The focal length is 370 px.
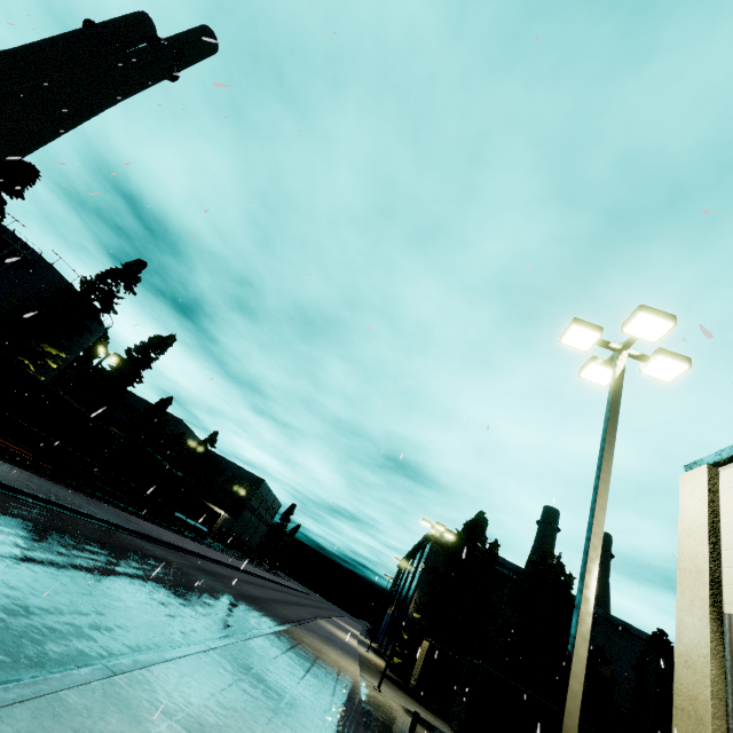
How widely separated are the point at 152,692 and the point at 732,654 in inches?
363

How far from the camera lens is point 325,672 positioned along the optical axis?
16.7 meters

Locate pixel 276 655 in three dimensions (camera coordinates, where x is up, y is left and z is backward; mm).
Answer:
(-11337, 3524, -14367)

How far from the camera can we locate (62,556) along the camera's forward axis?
464 inches

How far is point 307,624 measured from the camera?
3067cm

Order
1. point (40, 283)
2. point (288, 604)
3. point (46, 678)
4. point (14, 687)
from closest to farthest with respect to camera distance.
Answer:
1. point (14, 687)
2. point (46, 678)
3. point (40, 283)
4. point (288, 604)

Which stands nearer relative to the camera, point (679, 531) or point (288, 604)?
point (679, 531)

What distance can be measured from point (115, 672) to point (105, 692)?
0.73m

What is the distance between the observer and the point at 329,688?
14.2m

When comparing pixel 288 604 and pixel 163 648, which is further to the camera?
pixel 288 604

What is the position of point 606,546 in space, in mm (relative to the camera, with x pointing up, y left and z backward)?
(-26147, -34780, -53125)

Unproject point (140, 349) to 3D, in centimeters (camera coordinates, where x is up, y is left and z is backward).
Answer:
(188, 2556, -4141)

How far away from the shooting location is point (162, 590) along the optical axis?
15.0 meters

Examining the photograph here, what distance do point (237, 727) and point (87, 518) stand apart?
1809cm

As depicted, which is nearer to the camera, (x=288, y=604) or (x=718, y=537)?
(x=718, y=537)

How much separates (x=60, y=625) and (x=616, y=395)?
1232cm

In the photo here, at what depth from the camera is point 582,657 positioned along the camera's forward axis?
512 centimetres

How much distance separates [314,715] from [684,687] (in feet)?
30.9

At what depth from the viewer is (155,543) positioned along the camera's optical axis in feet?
85.6

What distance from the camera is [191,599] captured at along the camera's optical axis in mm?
16484

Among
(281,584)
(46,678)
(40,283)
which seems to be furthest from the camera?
(281,584)

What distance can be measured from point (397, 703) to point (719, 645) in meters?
22.4

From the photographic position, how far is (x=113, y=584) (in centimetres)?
1206
